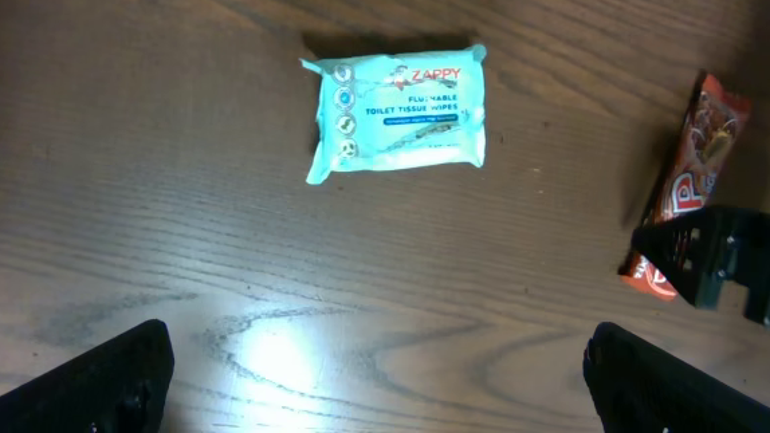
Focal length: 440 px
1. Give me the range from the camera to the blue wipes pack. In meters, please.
0.275
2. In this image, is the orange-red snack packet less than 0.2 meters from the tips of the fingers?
no
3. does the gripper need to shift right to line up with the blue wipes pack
yes
